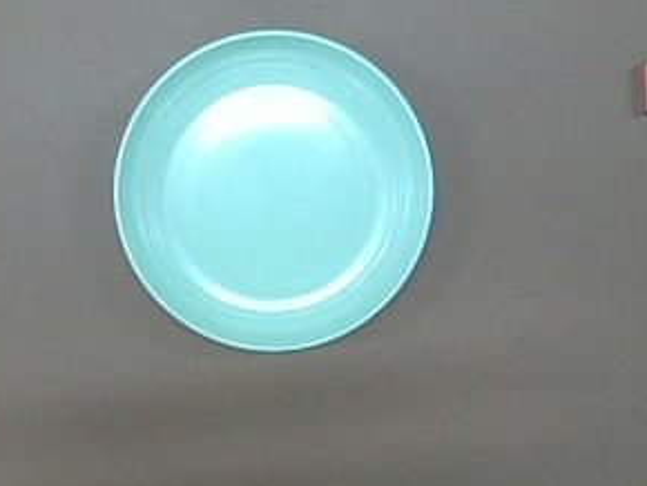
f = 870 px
Measured across, the green plate comes to 7.8 inches.
The camera is separated from the green plate by 21.8 inches.
